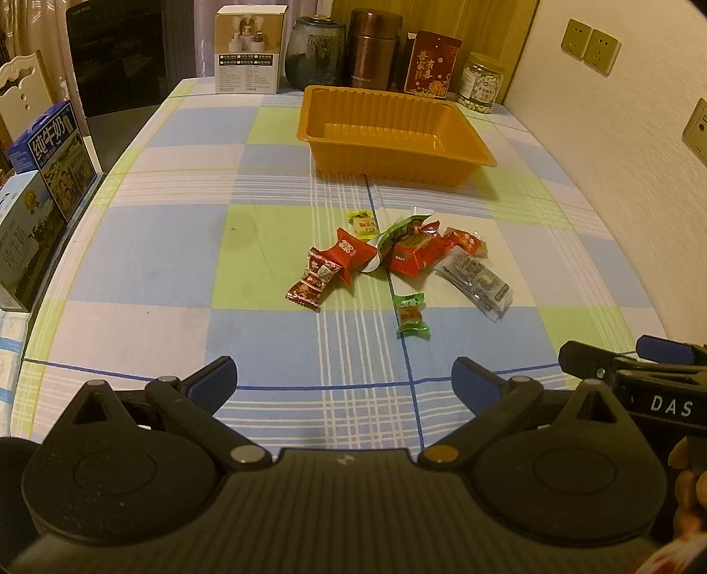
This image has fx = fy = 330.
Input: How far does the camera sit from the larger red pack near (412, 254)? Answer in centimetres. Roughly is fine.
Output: 32 cm, roughly.
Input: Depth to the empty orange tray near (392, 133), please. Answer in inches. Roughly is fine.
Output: Its depth is about 21 in.
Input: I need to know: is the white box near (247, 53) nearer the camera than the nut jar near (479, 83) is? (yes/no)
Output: yes
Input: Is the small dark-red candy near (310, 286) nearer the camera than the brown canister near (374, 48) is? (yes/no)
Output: yes
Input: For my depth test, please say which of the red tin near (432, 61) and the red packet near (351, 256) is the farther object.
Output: It would be the red tin.
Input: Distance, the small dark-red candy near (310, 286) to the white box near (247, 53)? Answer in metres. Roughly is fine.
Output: Around 0.52 m, point to point.
